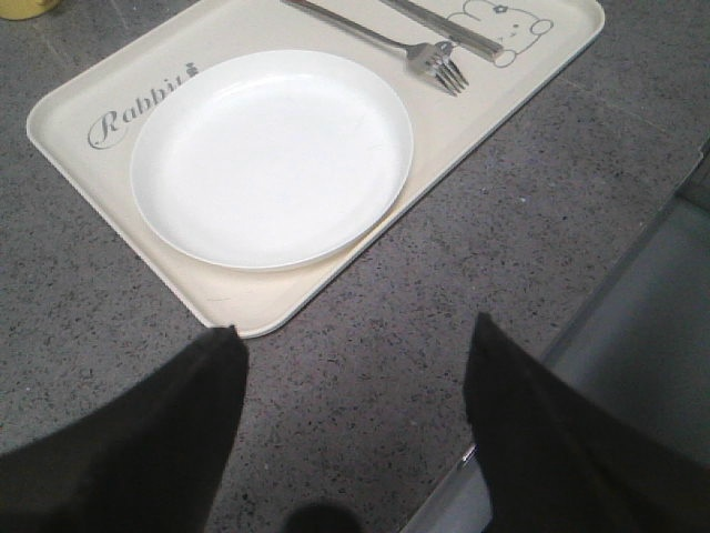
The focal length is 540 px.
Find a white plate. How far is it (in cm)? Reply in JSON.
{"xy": [274, 158], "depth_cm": 37.1}
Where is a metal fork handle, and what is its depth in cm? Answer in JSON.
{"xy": [363, 30], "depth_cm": 43.6}
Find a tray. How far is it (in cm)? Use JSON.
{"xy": [84, 127], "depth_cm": 40.4}
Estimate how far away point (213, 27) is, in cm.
45.7
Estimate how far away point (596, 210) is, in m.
0.336
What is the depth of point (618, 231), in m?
0.327
